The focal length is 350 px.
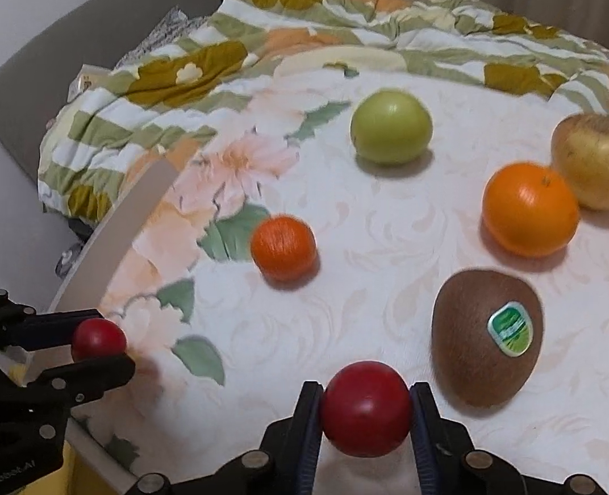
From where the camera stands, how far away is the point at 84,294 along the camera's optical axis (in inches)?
8.36

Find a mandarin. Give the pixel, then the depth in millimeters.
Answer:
(283, 249), 183 millimeters

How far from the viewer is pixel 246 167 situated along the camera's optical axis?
0.895 ft

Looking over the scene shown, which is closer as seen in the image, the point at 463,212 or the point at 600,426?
the point at 600,426

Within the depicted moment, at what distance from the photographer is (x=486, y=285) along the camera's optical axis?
0.430 ft

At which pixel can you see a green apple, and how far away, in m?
[391,128], 0.207 m

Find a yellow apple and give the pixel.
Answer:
(597,161)

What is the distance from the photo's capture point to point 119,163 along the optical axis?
72.2 centimetres

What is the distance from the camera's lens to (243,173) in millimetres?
269

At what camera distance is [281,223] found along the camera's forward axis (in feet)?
0.621

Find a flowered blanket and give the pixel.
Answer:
(362, 43)

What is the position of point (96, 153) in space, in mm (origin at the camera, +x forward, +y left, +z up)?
(749, 529, 254)

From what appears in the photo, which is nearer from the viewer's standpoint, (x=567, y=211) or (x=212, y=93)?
(x=567, y=211)

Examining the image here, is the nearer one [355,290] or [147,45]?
[355,290]

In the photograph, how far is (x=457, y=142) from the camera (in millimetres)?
242

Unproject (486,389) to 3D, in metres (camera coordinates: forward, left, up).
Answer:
(0.117, -0.072, -0.055)

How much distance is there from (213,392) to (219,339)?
31 millimetres

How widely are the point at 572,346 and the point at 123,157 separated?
863 mm

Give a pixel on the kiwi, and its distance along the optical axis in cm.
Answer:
[484, 336], 11.9 cm

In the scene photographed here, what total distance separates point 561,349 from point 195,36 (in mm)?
1143

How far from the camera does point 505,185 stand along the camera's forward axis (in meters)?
0.160

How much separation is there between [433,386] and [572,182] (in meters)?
0.155
